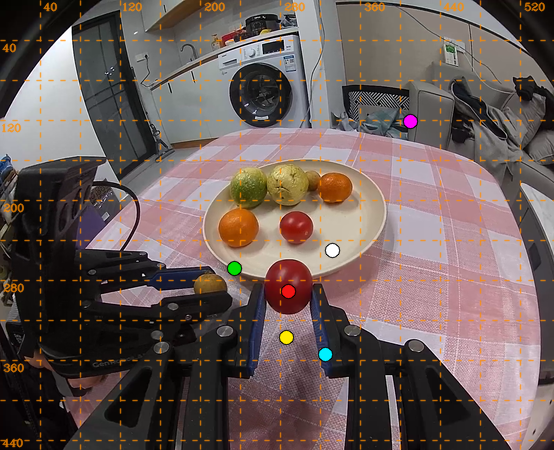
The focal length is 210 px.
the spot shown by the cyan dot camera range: 74 mm
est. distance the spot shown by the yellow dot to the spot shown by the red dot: 62 mm
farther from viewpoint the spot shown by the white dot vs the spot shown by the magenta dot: The spot shown by the magenta dot
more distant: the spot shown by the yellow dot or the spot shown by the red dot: The spot shown by the yellow dot
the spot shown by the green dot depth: 169 mm
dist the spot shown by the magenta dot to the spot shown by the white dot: 1338 mm
